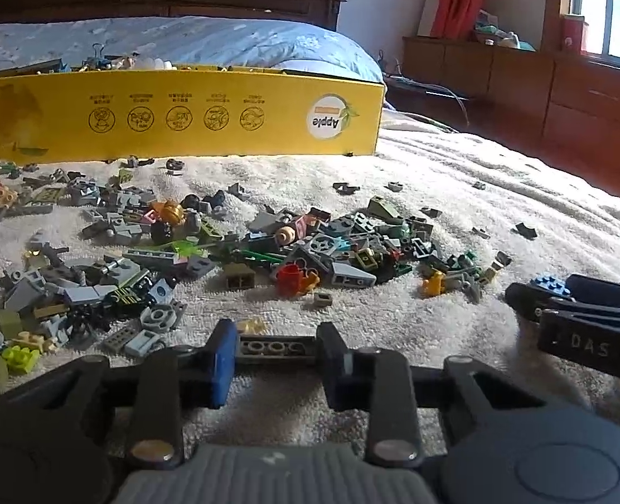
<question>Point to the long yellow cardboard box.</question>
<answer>column 168, row 117</answer>
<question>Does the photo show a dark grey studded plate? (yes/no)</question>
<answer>yes</answer>
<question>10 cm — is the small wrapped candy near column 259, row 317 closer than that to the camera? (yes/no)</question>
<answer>This image doesn't seem to have a small wrapped candy in it.</answer>
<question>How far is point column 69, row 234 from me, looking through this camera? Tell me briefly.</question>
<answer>Around 22.3 cm.</answer>
